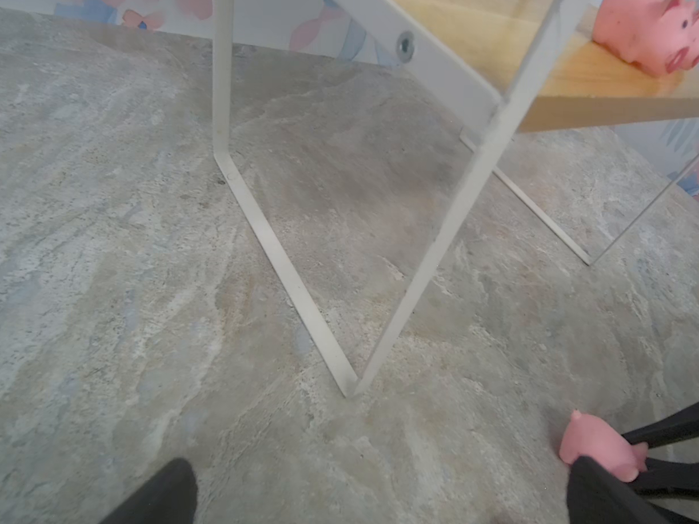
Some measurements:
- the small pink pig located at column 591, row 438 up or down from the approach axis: Down.
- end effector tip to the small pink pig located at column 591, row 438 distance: 0.176 meters.
